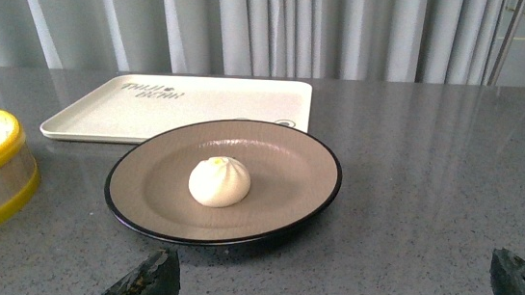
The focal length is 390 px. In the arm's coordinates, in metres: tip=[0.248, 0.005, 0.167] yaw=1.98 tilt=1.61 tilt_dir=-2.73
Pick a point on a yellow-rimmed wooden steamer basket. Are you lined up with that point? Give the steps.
Yellow-rimmed wooden steamer basket: at (12, 164)
Going straight down, the gripper lands: below the picture
Error right in the picture ≈ -0.293 m
Error up in the picture ≈ 0.255 m
Picture right, in the arm's axes = (cos(yaw), sin(yaw)) = (cos(1.98), sin(1.98)) = (-0.398, 0.917)
Picture up, in the arm's axes = (-sin(yaw), cos(yaw)) = (-0.917, -0.398)
Move = error right × picture right + error up × picture up = -0.293 × (-0.398, 0.917) + 0.255 × (-0.917, -0.398) = (-0.117, -0.370) m
Goal = tip + move = (0.248, 0.005) + (-0.117, -0.370) = (0.131, -0.365) m
Distance to move = √((-0.117)² + (-0.370)²) = 0.388 m
Lined up (within 0.02 m)? 0.388 ≥ 0.02, so no
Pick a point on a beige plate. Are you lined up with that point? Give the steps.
Beige plate: at (294, 171)
Going straight down, the gripper lands: below the picture
Error right in the picture ≈ -0.014 m
Error up in the picture ≈ 0.279 m
Picture right, in the arm's axes = (cos(yaw), sin(yaw)) = (cos(1.98), sin(1.98)) = (-0.398, 0.917)
Picture up, in the arm's axes = (-sin(yaw), cos(yaw)) = (-0.917, -0.398)
Move = error right × picture right + error up × picture up = -0.014 × (-0.398, 0.917) + 0.279 × (-0.917, -0.398) = (-0.250, -0.124) m
Goal = tip + move = (0.248, 0.005) + (-0.250, -0.124) = (-0.002, -0.119) m
Distance to move = √((-0.250)² + (-0.124)²) = 0.279 m
Lined up (within 0.02 m)? 0.279 ≥ 0.02, so no
